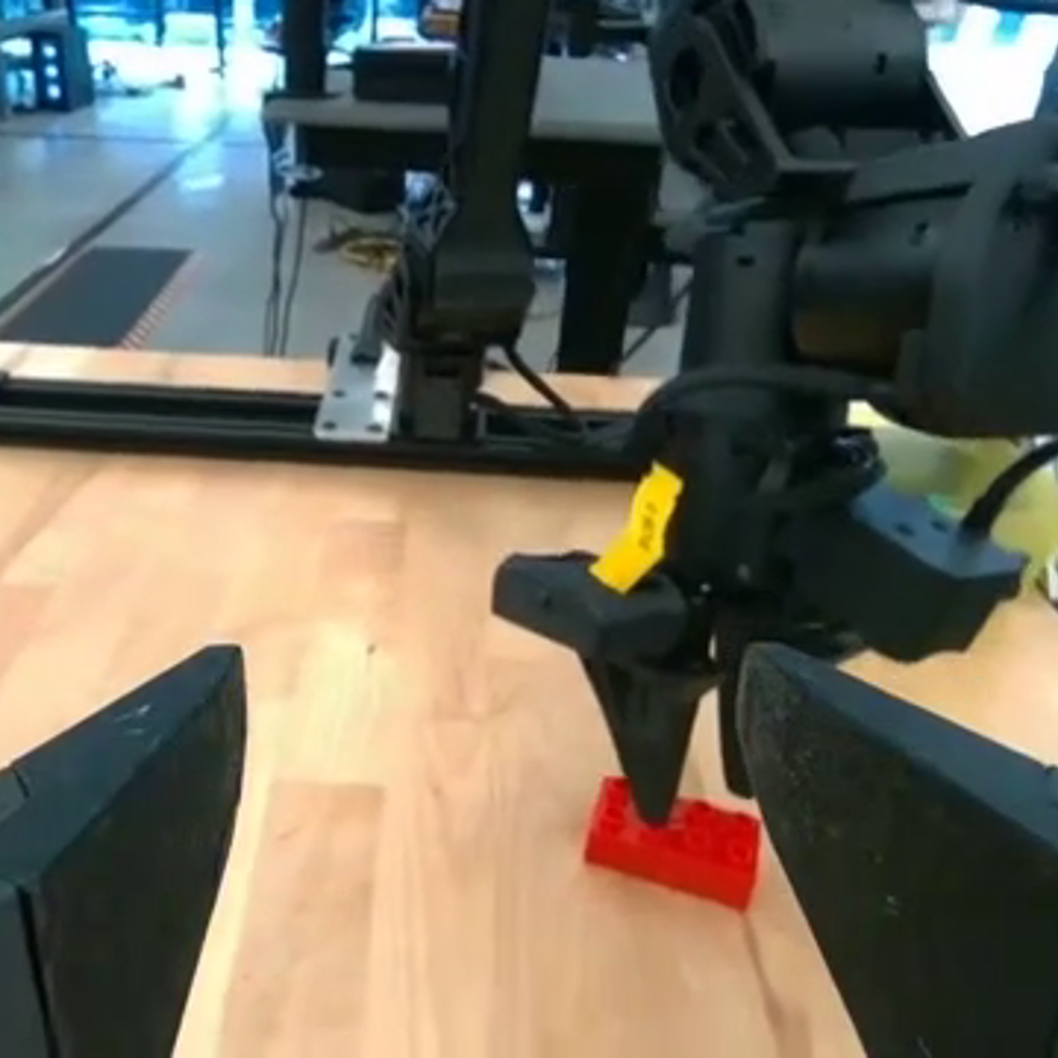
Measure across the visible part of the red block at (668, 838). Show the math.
Actual span ≈ 6.1 cm
Endpoints: (596, 816), (755, 865)
Span in the image = √((755 - 596)² + (865 - 816)²) = 166 px
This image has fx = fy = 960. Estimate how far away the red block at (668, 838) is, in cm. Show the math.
Depth = focal length × actual span / span in the image = 960 × 6.1 / 166 = 35.3 cm
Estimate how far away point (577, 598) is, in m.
0.280
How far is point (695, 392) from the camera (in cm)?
31.4
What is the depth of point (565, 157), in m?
0.986
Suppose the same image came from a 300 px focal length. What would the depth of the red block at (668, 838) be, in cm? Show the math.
Depth = focal length × actual span / span in the image = 300 × 6.1 / 166 = 11.0 cm
